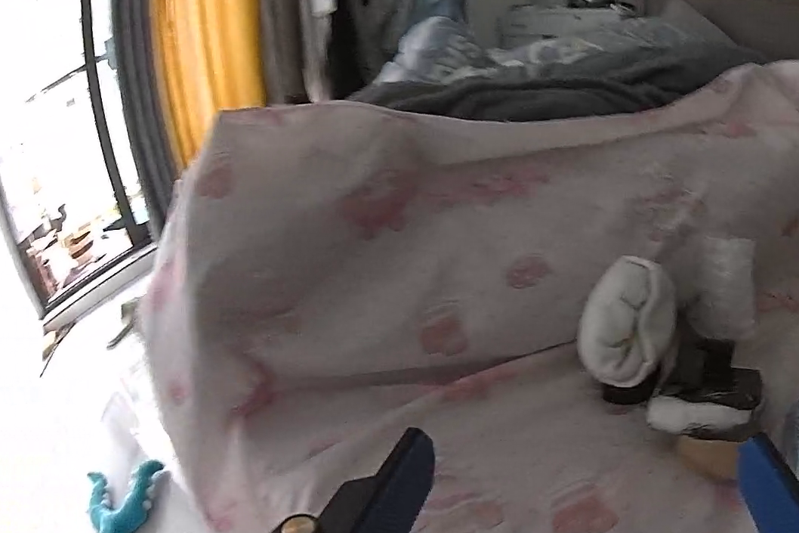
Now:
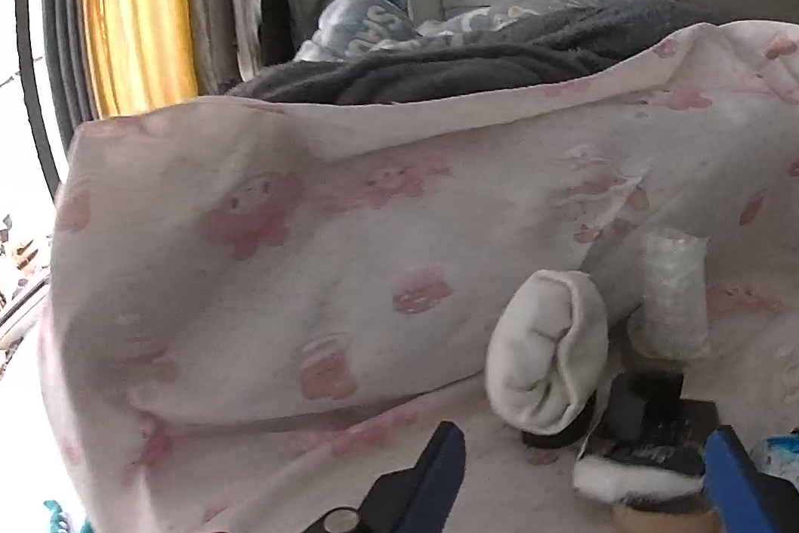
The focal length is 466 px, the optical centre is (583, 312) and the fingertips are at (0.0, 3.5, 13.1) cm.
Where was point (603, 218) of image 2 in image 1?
[672, 223]
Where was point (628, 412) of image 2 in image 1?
[692, 363]
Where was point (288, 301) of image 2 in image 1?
[409, 273]
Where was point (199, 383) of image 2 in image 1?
[322, 336]
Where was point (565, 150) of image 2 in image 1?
[641, 168]
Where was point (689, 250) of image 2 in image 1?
[741, 248]
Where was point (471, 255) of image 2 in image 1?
[566, 246]
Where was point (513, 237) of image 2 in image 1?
[600, 234]
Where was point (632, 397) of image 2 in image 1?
[695, 351]
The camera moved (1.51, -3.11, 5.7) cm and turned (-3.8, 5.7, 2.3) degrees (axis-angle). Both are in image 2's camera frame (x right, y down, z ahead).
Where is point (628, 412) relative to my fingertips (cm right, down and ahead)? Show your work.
Match in image 1: (692, 363)
Lens distortion: small
Corrected for the turn = (692, 363) rotated by (3.8, -5.7, -2.3) degrees = (645, 328)
Shift in y = 328 - 412 = -84 px
Pixels from centre = 328 - 312 = 16 px
Depth = (focal length * move down - pixels from centre * move ahead) / shift = (466 * (-3.11) - 16 * 5.7) / (-84) = (-1449.26 - 91.2) / (-84) = -1540.46 / (-84) = 18.3 cm
Right of the camera = (x - centre x) * depth / focal length = (628 - 583) * 18.3 / 466 = 1.8 cm
Down from the camera = (y - centre y) * depth / focal length = (412 - 312) * 18.3 / 466 = 3.9 cm
From the fingertips = (right, down, depth) - fingertips = (1.8, 3.9, 18.3) - (0.0, 3.5, 13.1) = (1.8, 0.4, 5.2) cm
Between the fingers? no
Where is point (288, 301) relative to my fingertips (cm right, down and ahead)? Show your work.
Match in image 1: (409, 273)
Lens distortion: too large to triangulate
Depth by eye: about 20.0 cm
Right of the camera: about -14.8 cm
Down from the camera: about -0.5 cm
From the fingertips = (right, down, depth) - fingertips = (-14.8, -0.5, 20.0) - (0.0, 3.5, 13.1) = (-14.8, -4.0, 6.9) cm
Between the fingers? no
